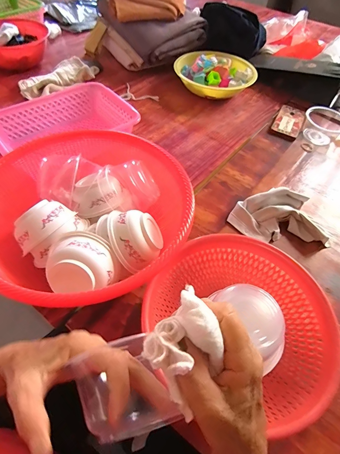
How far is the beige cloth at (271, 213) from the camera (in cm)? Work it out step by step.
Edges: (226, 220), (322, 229)
Actual size: about 19.9 cm
Size in the image = sqrt((322 - 226)^2 + (229 - 220)^2) = 96 px
Focal length: about 270 px
Distance from the camera = focal length * actual size / size in the image = 270 * 19.9 / 96 = 56.0 cm
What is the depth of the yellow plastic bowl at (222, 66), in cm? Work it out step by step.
Edges: (173, 66), (257, 79)
Actual size: about 27.1 cm
Size in the image = sqrt((257 - 173)^2 + (79 - 66)^2) = 85 px
Distance from the camera = focal length * actual size / size in the image = 270 * 27.1 / 85 = 86.1 cm
